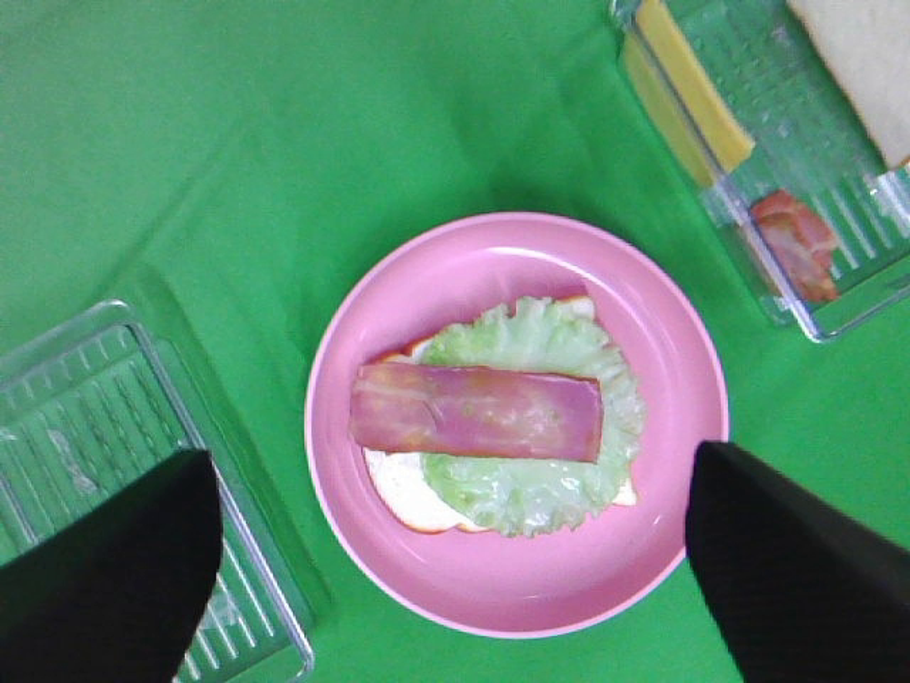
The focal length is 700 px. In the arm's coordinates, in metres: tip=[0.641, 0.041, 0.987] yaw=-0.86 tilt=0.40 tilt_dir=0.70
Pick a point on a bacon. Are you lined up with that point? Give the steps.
Bacon: at (477, 413)
Going straight down, the gripper lands at: (439, 393)
Error right in the picture ~ 0.018 m
Error up in the picture ~ -0.009 m
Picture right, in the arm's axes = (cos(yaw), sin(yaw)) = (cos(-0.86), sin(-0.86)) = (0.652, -0.758)
Picture up, in the arm's axes = (-sin(yaw), cos(yaw)) = (0.758, 0.652)
Move = error right * picture right + error up * picture up = 0.018 * (0.652, -0.758) + (-0.009) * (0.758, 0.652) = (0.005, -0.020) m
New position = tip + move = (0.641, 0.041) + (0.005, -0.020) = (0.646, 0.021) m
Length of the move = sqrt(0.005**2 + (-0.020)**2) = 0.021 m
Lined up (within 0.02 m)? 0.021 >= 0.02, so no
